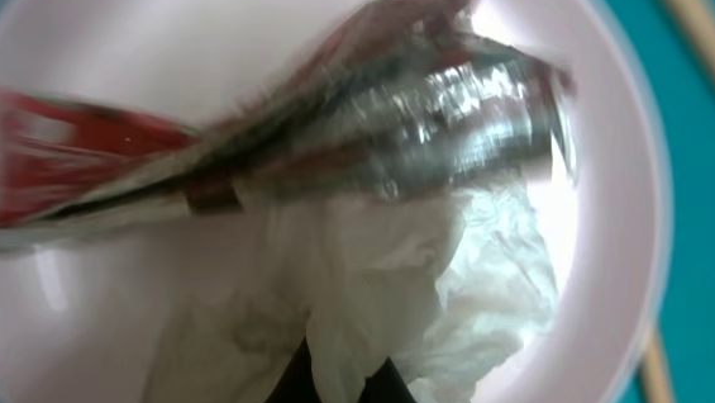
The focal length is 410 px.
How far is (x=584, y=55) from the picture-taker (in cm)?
11.2

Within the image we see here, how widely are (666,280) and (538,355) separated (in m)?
0.048

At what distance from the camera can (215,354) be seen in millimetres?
114

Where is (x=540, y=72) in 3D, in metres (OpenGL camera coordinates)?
(0.050, 0.035, -0.114)

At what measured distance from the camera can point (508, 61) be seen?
0.111m

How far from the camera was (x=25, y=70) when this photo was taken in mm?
101

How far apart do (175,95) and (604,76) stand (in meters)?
0.116

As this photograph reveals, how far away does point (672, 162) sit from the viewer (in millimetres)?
126

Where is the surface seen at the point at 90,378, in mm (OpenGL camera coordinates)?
(-82, -54, -123)

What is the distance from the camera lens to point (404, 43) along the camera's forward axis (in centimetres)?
10.7

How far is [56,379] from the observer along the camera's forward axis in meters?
0.119

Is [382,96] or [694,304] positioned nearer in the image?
[382,96]

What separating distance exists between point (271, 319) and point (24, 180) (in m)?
0.078

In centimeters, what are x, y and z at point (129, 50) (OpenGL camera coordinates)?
(-6.0, 4.0, -10.5)

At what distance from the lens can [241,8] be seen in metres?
0.106

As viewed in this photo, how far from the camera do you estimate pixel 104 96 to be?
4.20 inches

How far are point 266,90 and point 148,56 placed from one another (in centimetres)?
3.2

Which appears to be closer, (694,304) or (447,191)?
(447,191)

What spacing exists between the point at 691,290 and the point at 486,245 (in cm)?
7.8

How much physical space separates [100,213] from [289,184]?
55 mm

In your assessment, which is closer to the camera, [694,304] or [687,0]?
[687,0]
